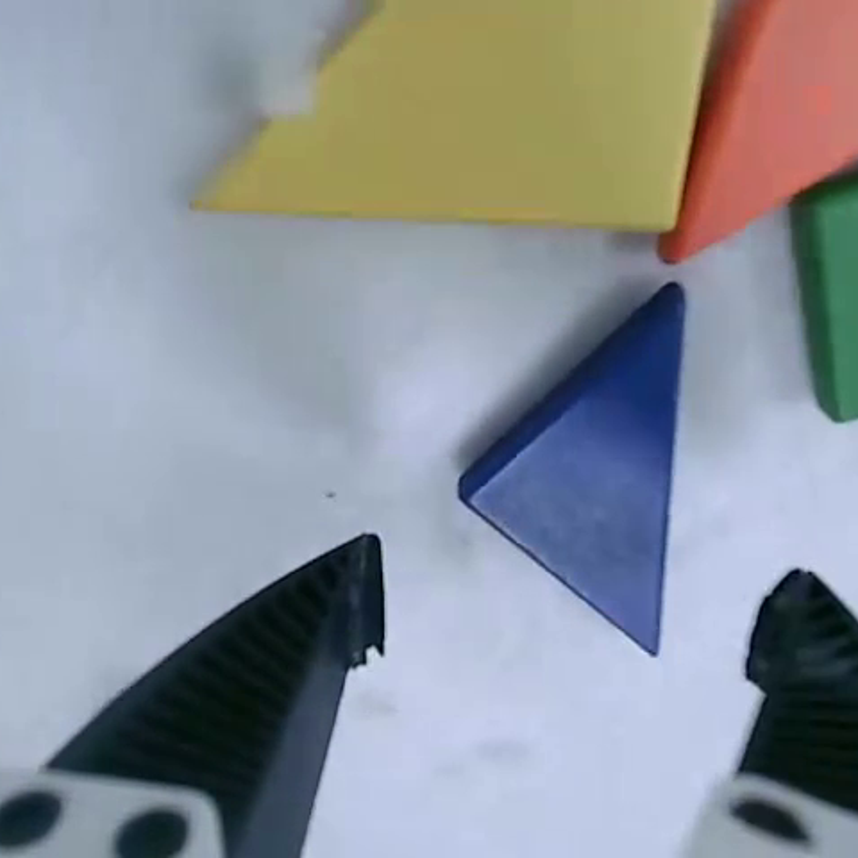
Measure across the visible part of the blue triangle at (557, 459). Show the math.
Physical size ≈ 3.6 cm
Opposite edges: (482, 454), (672, 469)
Apparent size = √((672 - 482)² + (469 - 454)²) = 191 px
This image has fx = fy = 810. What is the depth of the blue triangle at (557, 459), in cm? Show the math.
Distance = focal length · physical size / apparent size = 810 · 3.6 / 191 = 15.3 cm
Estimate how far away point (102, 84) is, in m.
0.128
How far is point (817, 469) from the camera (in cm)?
16.3
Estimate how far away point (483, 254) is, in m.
0.143
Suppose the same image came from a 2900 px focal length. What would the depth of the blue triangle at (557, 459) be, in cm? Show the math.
Distance = focal length · physical size / apparent size = 2900 · 3.6 / 191 = 54.7 cm
